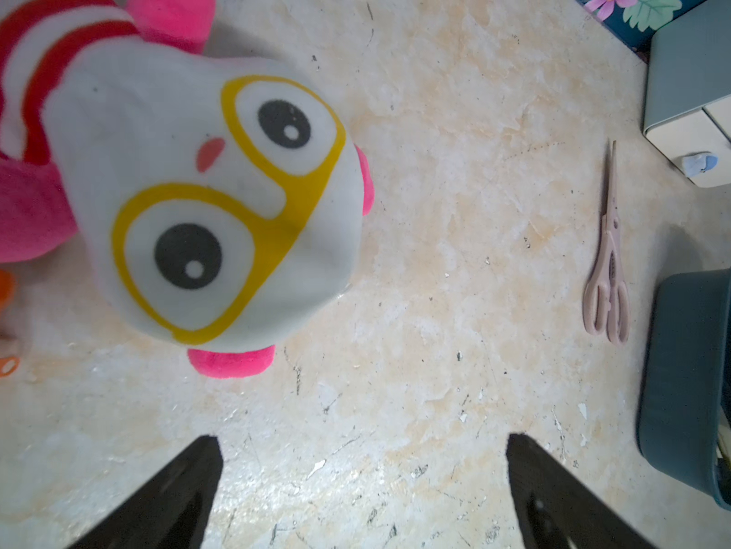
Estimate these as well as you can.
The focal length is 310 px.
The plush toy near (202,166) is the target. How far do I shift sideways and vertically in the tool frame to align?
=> left 2.1 inches, up 2.9 inches
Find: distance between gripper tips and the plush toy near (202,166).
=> 3.9 inches
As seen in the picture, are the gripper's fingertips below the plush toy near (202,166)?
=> yes
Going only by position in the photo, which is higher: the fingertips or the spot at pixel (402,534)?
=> the fingertips
